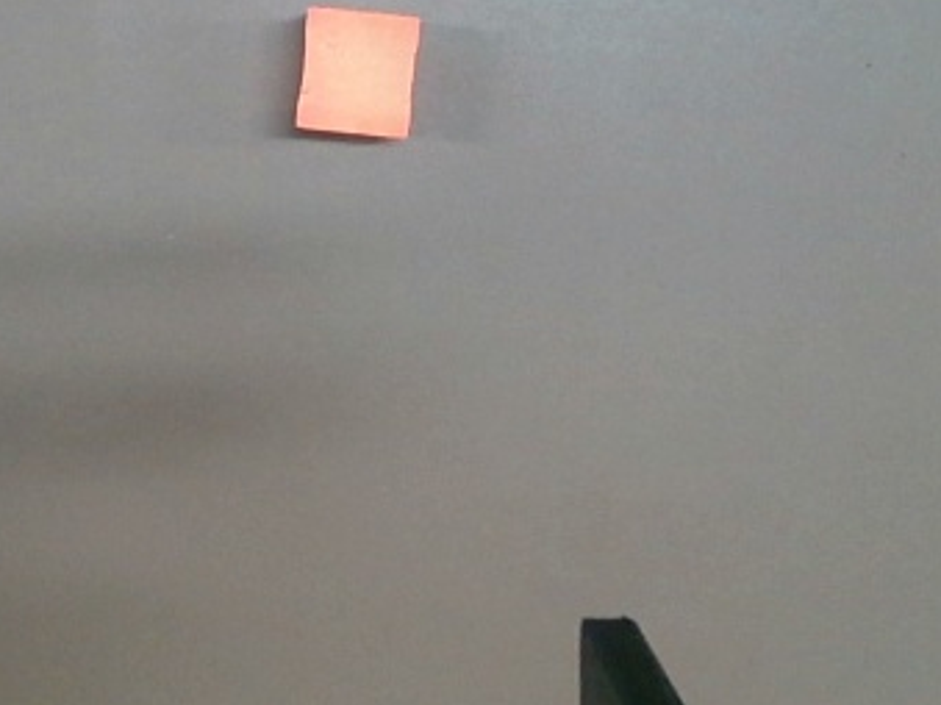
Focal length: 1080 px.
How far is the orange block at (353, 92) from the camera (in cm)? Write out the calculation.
True size: about 7.0 cm
Edge pixels: (349, 141), (362, 8)
Size in the image = sqrt((362 - 349)^2 + (141 - 8)^2) = 134 px
Depth = focal length * true size / size in the image = 1080 * 7.0 / 134 = 56.4 cm
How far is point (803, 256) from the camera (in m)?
0.629
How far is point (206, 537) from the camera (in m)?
0.665
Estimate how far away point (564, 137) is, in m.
0.620
